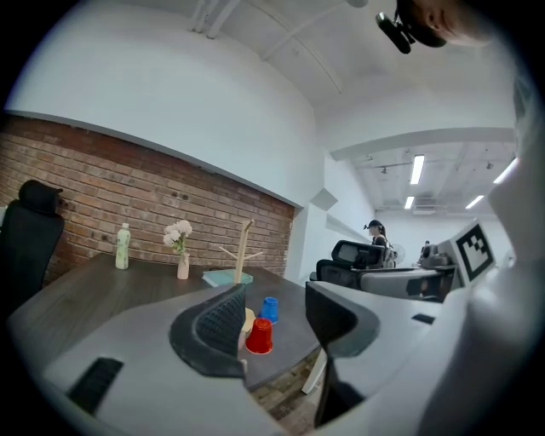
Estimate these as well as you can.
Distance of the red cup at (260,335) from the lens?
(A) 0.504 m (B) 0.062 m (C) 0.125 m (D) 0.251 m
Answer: (D)
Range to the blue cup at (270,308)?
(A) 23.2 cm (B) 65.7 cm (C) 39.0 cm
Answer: (C)
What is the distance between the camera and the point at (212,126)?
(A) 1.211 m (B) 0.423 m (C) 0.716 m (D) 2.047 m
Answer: (C)
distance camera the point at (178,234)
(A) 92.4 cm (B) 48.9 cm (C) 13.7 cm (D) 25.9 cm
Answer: (B)
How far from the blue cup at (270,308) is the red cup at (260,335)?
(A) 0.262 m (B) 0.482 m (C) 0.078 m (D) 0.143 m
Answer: (D)
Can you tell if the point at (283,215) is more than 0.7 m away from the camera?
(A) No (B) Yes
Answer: (B)
